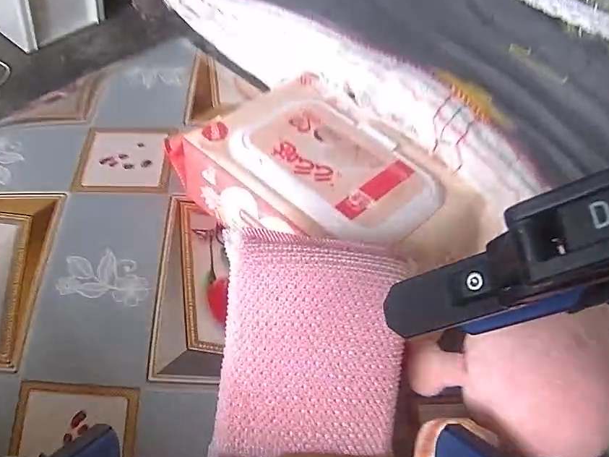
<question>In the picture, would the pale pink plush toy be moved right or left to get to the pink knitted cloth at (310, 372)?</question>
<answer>left</answer>
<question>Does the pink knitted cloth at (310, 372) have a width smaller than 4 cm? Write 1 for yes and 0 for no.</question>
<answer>0</answer>
